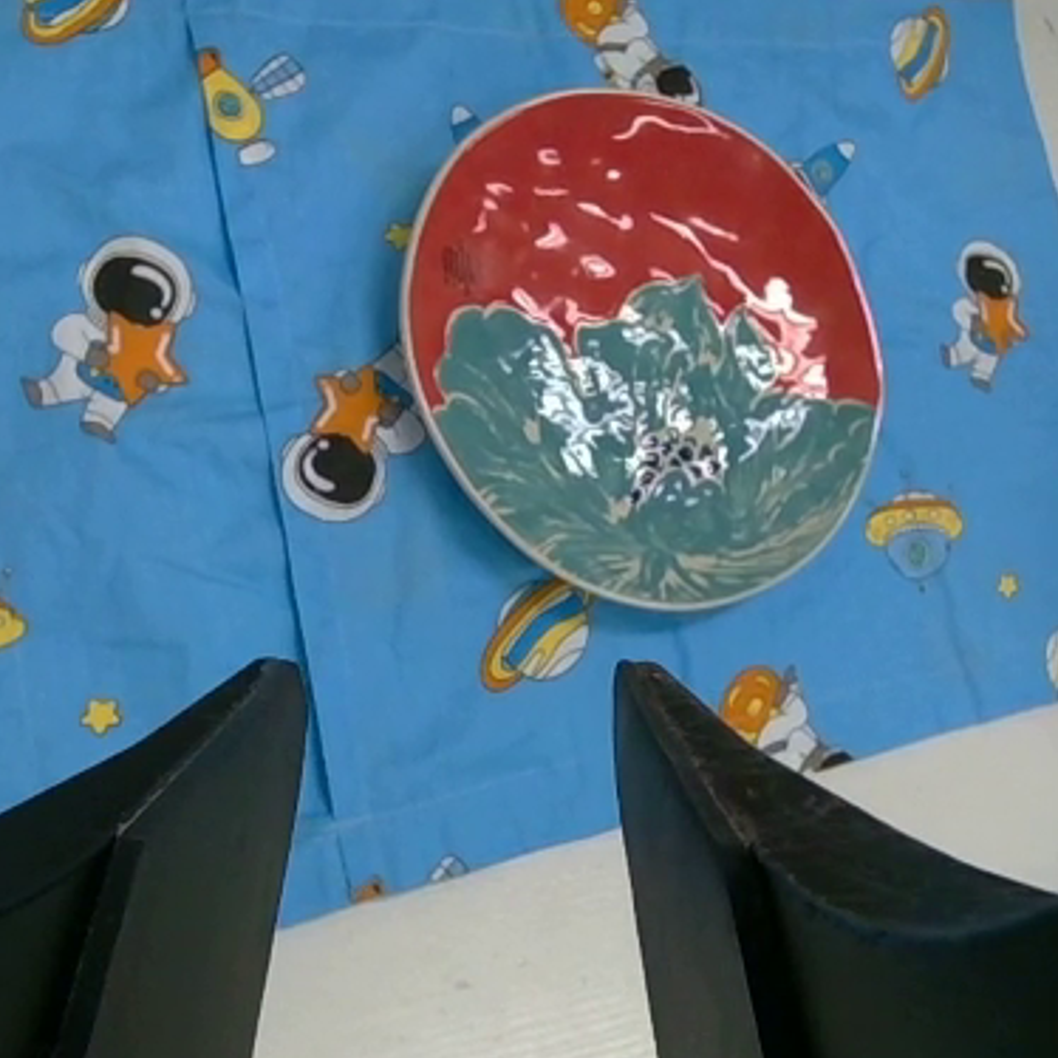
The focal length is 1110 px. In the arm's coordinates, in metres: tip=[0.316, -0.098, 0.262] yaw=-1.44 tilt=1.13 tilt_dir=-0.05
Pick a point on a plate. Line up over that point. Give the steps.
Plate: at (640, 335)
Where the gripper would land: (222, 754)
Offset right in the picture ~ 0.160 m
Offset up in the picture ~ 0.171 m
Picture right, in the arm's axes = (cos(yaw), sin(yaw)) = (cos(-1.44), sin(-1.44)) = (0.130, -0.991)
Picture up, in the arm's axes = (-sin(yaw), cos(yaw)) = (0.991, 0.130)
Move = offset right * picture right + offset up * picture up = 0.160 * (0.130, -0.991) + 0.171 * (0.991, 0.130) = (0.190, -0.136) m
Target = tip + move = (0.316, -0.098) + (0.190, -0.136) = (0.506, -0.234) m
Length of the move = sqrt(0.190**2 + (-0.136)**2) = 0.234 m
Already lined up (within 0.02 m)? 0.234 >= 0.02, so no
